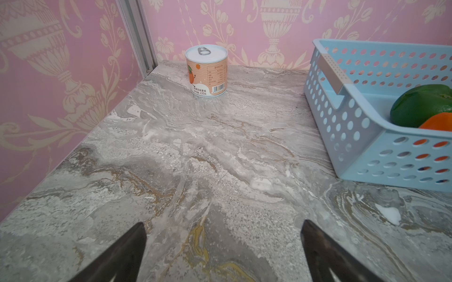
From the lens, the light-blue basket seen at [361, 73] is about 28.2 centimeters away.
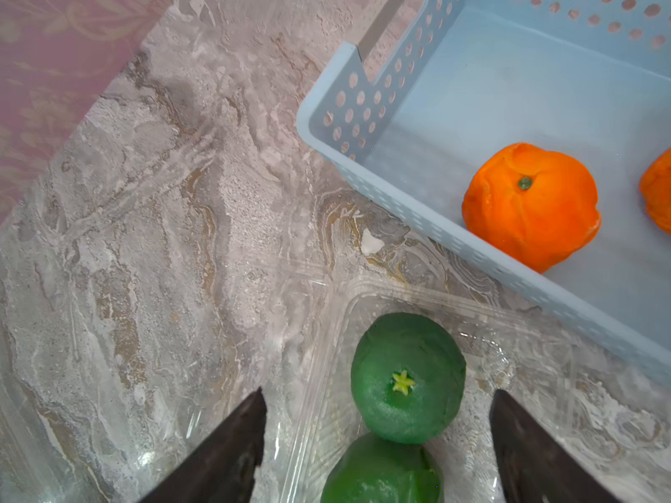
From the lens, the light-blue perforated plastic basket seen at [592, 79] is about 22.3 centimeters away.
